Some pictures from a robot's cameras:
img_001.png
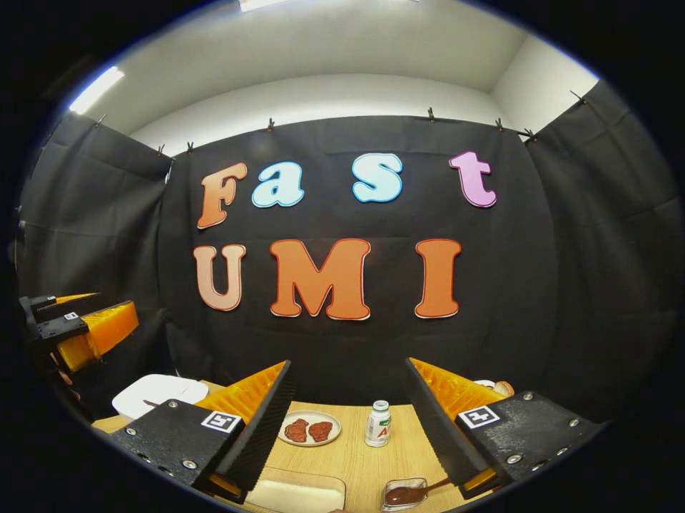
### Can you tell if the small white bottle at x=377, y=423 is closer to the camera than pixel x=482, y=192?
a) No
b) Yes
b)

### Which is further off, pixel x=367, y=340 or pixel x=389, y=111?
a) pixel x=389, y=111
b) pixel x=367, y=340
a)

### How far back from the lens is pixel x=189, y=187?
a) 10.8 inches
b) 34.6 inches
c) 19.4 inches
b)

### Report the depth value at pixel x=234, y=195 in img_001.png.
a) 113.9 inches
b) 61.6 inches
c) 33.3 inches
c)

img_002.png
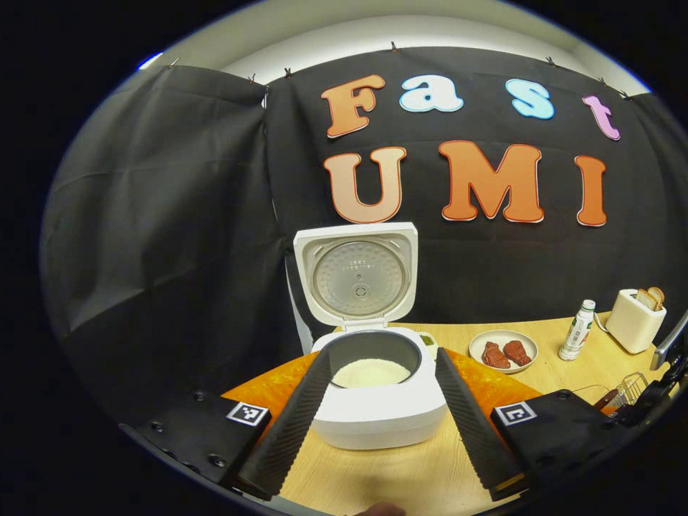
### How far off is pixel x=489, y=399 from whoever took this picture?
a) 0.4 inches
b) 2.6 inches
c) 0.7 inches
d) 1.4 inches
b)

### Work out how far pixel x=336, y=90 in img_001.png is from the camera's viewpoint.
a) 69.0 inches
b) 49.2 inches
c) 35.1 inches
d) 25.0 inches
c)

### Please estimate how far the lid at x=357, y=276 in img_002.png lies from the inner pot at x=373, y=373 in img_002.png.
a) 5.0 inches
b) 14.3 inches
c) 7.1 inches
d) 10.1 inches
d)

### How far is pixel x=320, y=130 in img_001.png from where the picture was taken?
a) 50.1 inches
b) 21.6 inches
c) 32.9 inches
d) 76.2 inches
c)

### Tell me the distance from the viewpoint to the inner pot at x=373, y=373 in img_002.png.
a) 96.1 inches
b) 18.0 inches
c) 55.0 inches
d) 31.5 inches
b)

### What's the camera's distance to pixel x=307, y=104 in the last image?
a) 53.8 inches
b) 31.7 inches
b)

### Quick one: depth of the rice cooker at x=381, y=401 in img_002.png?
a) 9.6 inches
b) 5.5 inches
a)

